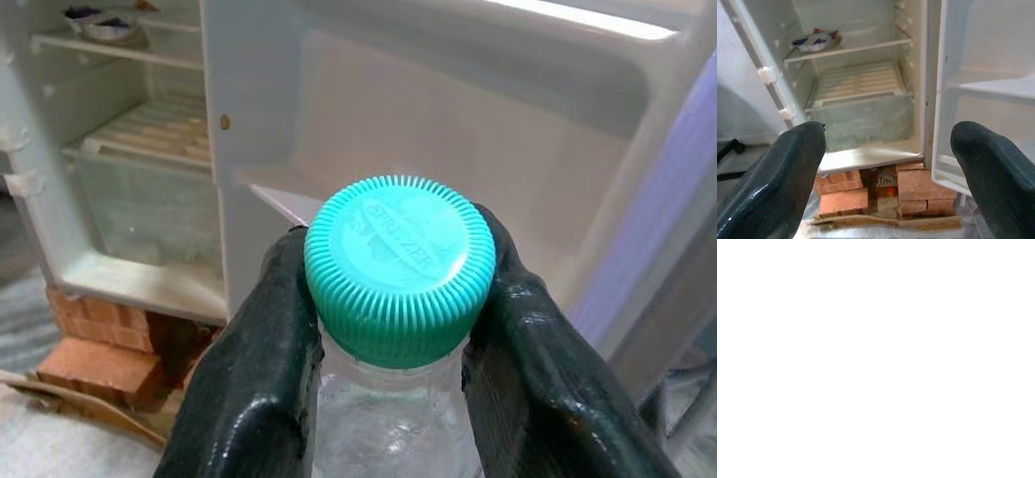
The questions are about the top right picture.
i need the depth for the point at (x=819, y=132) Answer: 93 millimetres.
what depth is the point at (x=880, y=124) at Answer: About 777 millimetres from the camera.
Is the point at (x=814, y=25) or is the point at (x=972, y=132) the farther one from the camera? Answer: My answer is the point at (x=814, y=25).
